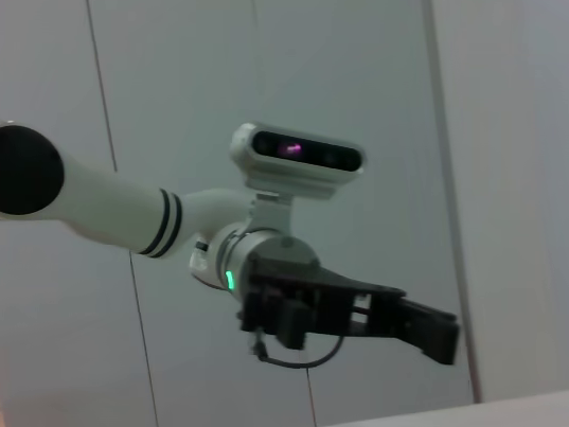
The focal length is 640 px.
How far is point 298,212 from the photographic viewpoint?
1432 millimetres

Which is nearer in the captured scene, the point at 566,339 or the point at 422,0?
the point at 566,339

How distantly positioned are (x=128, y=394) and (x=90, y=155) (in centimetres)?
56.5

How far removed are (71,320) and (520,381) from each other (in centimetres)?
97.7

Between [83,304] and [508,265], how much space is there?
93.8 centimetres

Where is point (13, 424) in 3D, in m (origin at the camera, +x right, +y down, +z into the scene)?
(-0.638, 0.497, 1.502)

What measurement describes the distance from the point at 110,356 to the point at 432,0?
3.438 ft

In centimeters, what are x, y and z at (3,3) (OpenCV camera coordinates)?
(-61.8, -46.1, 142.7)

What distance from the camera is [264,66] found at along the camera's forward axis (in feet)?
4.596

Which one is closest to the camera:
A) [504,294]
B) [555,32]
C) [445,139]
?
[555,32]

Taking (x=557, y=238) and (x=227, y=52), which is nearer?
(x=557, y=238)

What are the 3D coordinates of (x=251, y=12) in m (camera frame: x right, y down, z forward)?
(-0.070, -0.431, 1.389)

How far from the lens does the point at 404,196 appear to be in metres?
1.397

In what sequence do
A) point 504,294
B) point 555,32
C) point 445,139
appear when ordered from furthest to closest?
point 445,139 > point 504,294 > point 555,32

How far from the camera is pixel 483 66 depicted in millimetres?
1082

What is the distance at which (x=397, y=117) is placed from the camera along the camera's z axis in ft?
4.533

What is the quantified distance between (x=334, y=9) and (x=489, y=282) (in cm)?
64.7

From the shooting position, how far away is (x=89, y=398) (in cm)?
150.3

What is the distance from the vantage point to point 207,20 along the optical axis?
4.593 ft

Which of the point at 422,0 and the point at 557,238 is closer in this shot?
the point at 557,238

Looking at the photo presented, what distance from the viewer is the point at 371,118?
1.389 m

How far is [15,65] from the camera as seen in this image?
56.59 inches

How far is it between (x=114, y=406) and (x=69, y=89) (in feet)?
2.422
